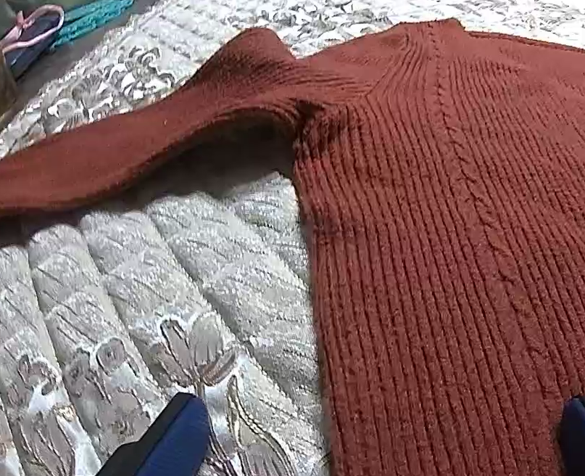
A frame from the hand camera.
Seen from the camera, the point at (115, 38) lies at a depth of 15.7 inches.
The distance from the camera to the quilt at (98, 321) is 5.9 inches.
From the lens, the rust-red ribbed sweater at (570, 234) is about 5.6 inches away.
